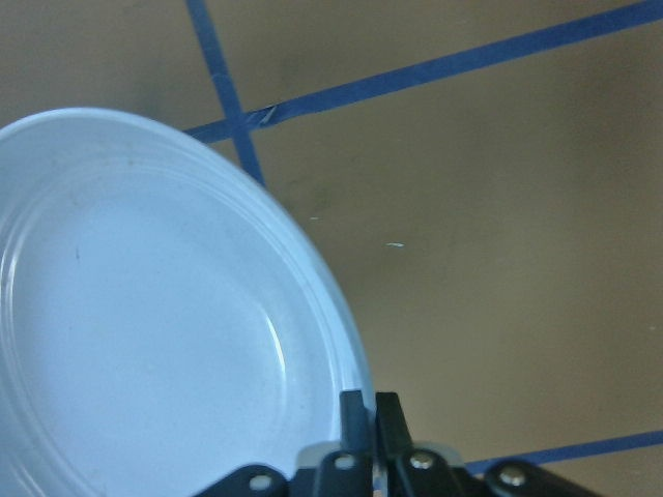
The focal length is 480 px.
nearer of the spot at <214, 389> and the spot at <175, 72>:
the spot at <214, 389>
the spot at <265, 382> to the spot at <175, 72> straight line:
0.16 meters
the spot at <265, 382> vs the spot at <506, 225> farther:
the spot at <506, 225>
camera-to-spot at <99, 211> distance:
0.18 meters
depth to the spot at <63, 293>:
0.20 meters
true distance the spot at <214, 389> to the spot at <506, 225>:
0.17 meters
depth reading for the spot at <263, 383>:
0.19 meters
